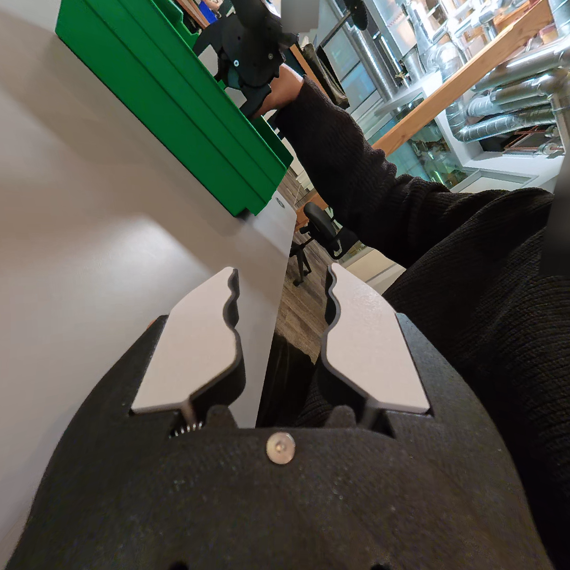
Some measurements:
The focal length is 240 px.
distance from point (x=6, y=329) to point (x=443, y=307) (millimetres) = 363
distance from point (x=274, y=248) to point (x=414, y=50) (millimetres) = 5584
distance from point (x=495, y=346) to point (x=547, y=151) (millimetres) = 3767
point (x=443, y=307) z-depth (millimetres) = 289
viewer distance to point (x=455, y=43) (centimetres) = 288
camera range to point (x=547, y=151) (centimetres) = 254
